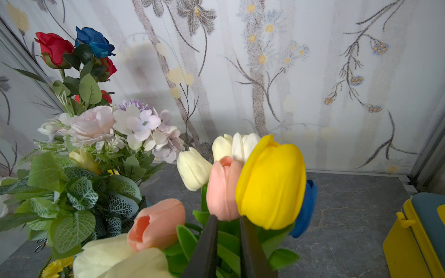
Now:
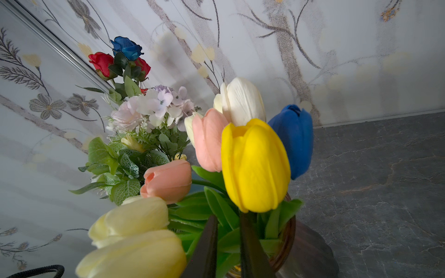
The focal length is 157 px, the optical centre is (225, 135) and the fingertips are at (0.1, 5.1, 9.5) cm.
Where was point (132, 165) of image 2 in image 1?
[89, 193]
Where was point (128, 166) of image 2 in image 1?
[82, 193]
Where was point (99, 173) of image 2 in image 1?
[26, 198]
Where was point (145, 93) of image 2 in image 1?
[124, 106]
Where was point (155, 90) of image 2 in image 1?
[135, 105]
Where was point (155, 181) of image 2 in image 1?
[152, 227]
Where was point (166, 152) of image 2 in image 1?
[128, 176]
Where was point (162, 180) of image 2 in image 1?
[159, 226]
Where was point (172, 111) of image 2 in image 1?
[156, 136]
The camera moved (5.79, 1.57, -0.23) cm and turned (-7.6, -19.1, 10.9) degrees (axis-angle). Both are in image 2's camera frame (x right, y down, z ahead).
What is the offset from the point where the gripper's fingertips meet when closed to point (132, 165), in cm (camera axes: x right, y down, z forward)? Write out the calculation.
In image 1: (89, 193)
Lens distortion: small
Without the rotation = (89, 193) rotated by (7.6, 19.1, -10.9) degrees = (173, 177)
Parallax in x = 173 − 132 = 41 px
Pixels from centre = 173 − 225 = -52 px
Depth = (focal length × move right − pixels from centre × move ahead) / parallax = (157 × 5.79 − (-52) × (-0.23)) / 41 = (909.03 − 11.96) / 41 = 897.07 / 41 = 21.9 cm
Right of the camera ≈ -13.0 cm
Down from the camera ≈ 4.0 cm
Offset = (right, down, depth) − fingertips = (-13.0, 4.0, 21.9) − (0.1, 5.1, 9.5) = (-13.1, -1.1, 12.4) cm
Between the fingers? no
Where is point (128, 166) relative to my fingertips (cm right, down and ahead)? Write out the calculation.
In image 1: (82, 193)
Lens distortion: small
Without the rotation = (82, 193) rotated by (7.6, 19.1, -10.9) degrees = (169, 178)
Parallax in x = 169 − 128 = 41 px
Pixels from centre = 169 − 225 = -56 px
Depth = (focal length × move right − pixels from centre × move ahead) / parallax = (157 × 5.79 − (-56) × (-0.23)) / 41 = (909.03 − 12.88) / 41 = 896.15 / 41 = 21.9 cm
Right of the camera ≈ -13.5 cm
Down from the camera ≈ 4.1 cm
Offset = (right, down, depth) − fingertips = (-13.5, 4.1, 21.9) − (0.1, 5.1, 9.5) = (-13.6, -1.0, 12.4) cm
Between the fingers? no
